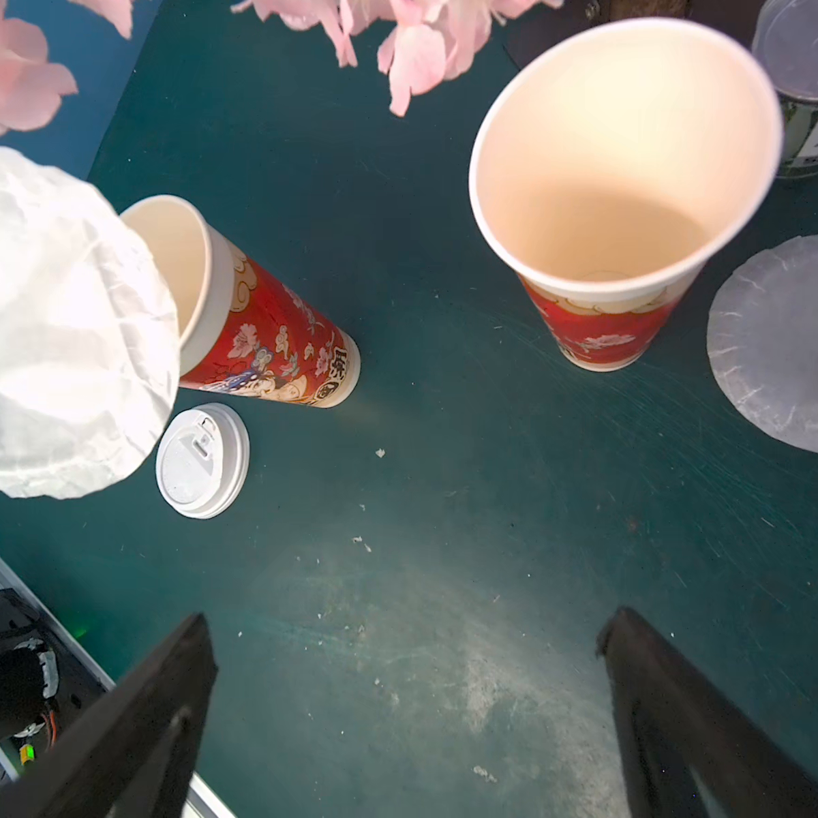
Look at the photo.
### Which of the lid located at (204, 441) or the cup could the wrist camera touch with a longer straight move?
the lid

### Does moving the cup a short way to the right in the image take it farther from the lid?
yes

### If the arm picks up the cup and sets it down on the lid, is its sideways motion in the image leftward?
yes

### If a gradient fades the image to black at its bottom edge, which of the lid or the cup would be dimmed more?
the lid

